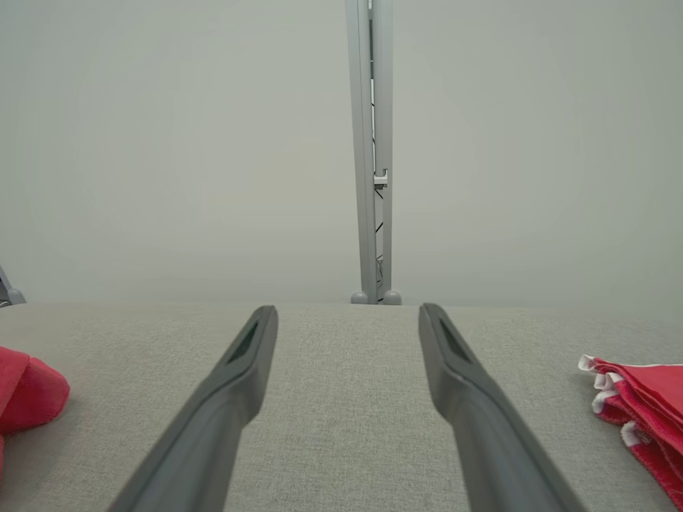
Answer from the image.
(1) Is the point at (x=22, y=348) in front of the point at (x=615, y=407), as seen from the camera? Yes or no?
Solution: no
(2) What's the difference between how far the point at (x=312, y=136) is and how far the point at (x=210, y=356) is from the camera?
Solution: 30cm
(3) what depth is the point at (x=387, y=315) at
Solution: 46cm
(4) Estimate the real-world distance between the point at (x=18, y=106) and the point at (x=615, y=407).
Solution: 111cm
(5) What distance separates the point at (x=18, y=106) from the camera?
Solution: 75cm
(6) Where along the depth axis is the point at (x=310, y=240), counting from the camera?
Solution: 76cm
